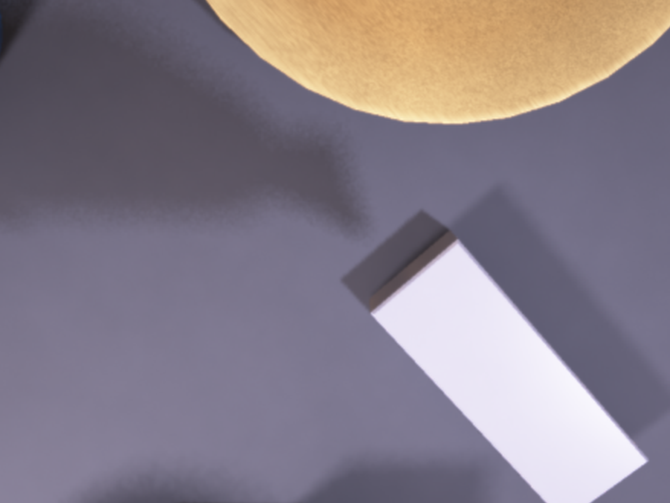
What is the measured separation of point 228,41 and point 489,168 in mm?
98

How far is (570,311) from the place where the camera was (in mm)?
238

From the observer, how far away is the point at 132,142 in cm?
23.0

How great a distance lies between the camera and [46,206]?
23.5 cm

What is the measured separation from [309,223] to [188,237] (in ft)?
0.143

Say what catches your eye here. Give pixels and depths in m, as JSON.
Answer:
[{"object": "block", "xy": [505, 377], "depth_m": 0.224}]

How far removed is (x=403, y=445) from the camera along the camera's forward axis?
251 millimetres

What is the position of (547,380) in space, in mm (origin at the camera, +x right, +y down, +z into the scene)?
(74, 45, 224)

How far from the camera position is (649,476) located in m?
0.252

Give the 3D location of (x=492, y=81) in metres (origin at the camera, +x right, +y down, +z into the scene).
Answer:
(0.049, -0.053, 0.204)

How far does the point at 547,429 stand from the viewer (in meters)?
0.228

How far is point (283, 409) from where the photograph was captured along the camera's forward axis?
24.9cm

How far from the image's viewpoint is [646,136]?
225mm
